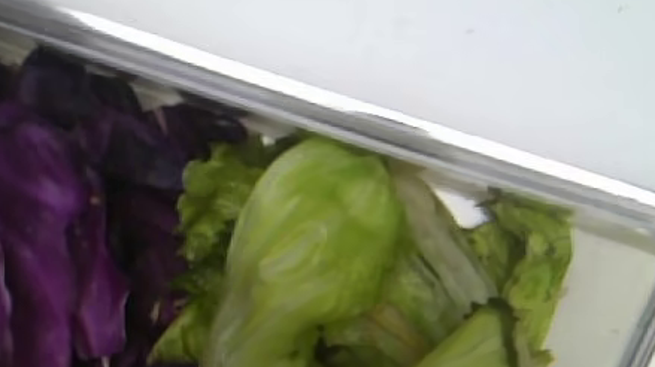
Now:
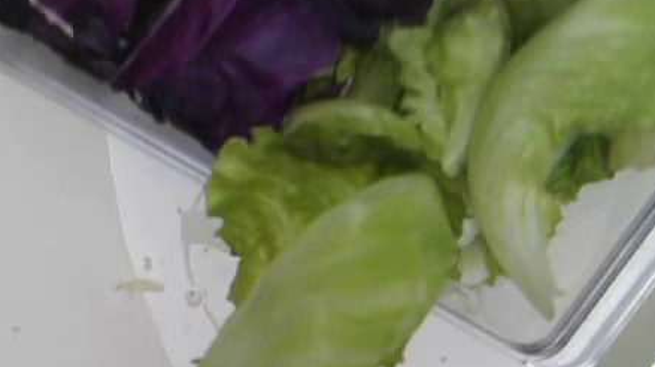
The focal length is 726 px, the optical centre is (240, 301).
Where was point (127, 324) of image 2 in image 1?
out of view
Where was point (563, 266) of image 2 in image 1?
out of view
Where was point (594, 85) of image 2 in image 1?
out of view
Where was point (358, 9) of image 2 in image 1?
out of view
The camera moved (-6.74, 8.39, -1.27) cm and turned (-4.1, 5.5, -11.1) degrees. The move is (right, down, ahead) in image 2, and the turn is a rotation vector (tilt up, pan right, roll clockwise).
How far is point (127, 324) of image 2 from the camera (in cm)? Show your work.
Same point in image 1: out of view, so can't triangulate
Estimated depth ≈ 25.0 cm
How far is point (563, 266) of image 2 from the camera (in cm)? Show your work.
Same point in image 1: out of view, so can't triangulate
Estimated depth ≈ 23.0 cm
